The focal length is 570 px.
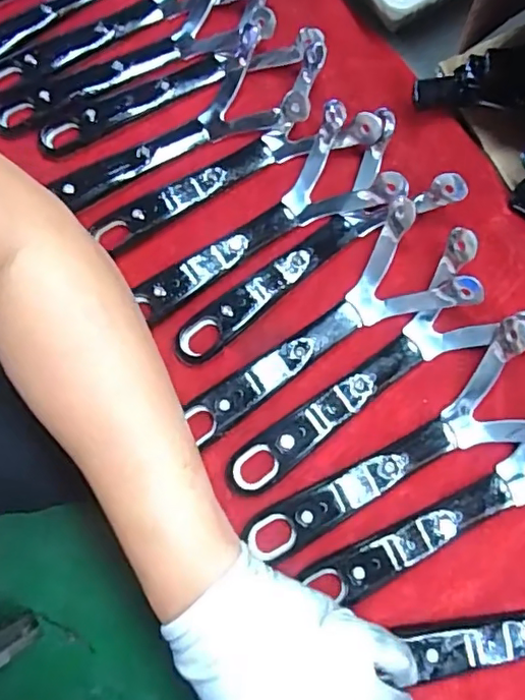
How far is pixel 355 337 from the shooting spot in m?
0.40

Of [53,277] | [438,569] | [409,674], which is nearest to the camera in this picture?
[53,277]

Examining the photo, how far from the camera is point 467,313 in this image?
39.4 centimetres

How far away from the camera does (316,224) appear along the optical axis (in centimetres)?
41.0

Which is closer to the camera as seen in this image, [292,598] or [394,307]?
[292,598]

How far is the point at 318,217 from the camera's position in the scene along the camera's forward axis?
410 mm

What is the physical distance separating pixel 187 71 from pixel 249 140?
0.08 m

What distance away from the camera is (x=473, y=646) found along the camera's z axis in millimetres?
360

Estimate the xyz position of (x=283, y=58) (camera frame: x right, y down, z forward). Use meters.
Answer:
(0.016, -0.228, 0.418)

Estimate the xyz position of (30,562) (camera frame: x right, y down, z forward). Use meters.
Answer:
(-0.351, 0.312, 0.978)

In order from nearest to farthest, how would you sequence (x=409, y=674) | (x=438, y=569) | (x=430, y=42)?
(x=409, y=674), (x=438, y=569), (x=430, y=42)

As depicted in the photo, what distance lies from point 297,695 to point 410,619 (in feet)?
0.30

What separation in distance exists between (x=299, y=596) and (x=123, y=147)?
0.32 meters

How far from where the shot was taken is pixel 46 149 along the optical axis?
16.71 inches

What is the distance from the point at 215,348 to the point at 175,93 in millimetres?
204

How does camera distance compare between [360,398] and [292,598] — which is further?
[360,398]

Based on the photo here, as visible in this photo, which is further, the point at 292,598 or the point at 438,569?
the point at 438,569

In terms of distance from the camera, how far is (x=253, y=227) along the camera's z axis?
1.338 feet

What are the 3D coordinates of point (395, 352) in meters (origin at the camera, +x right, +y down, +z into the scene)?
(0.091, 0.000, 0.392)

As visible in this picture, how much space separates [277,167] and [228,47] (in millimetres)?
111

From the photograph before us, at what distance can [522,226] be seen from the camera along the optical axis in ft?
1.32

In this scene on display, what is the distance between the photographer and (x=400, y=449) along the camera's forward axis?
387 millimetres

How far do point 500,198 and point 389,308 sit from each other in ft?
0.40
